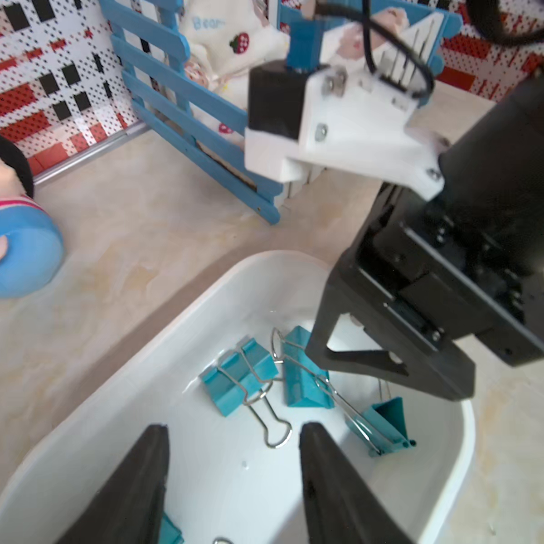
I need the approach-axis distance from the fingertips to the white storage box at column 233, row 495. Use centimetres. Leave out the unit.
5.2
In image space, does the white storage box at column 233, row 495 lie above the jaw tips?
no
